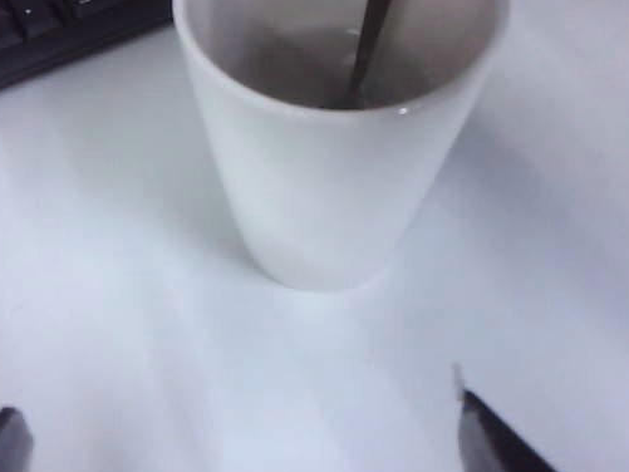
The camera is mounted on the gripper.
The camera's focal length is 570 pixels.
Input: The cup: nearer than 2.7 cm to the end effector's fingertips?
Output: no
